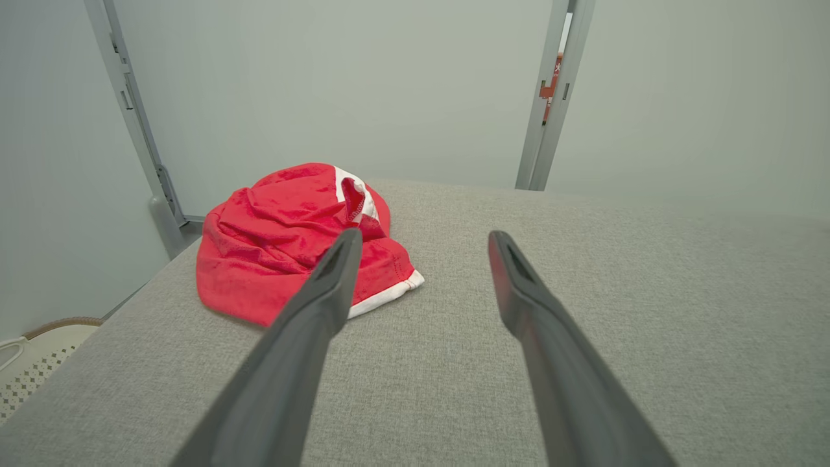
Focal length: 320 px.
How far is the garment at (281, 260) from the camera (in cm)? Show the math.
Actual size ≈ 20.6 cm
Endpoints: (202, 299), (388, 209)
Size in pixels = √((388 − 202)² + (299 − 209)²) = 207 px
Distance = focal length × actual size / size in pixels = 320 × 20.6 / 207 = 31.8 cm
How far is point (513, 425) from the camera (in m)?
0.19
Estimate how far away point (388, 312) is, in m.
0.26
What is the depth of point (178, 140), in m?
0.82
